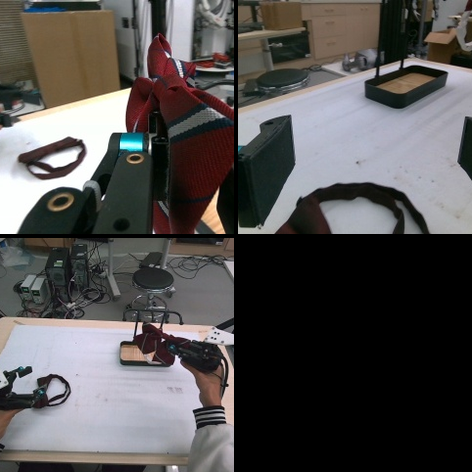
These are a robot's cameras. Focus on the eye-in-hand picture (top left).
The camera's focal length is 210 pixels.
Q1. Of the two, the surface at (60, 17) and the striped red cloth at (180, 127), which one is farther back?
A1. the surface at (60, 17)

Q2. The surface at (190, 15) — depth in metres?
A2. approx. 2.27 m

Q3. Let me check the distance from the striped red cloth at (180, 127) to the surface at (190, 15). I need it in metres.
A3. approx. 2.61 m

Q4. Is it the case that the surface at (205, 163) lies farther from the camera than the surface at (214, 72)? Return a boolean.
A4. false

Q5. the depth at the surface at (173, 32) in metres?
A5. approx. 2.25 m

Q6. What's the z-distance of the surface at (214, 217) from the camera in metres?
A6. approx. 0.28 m

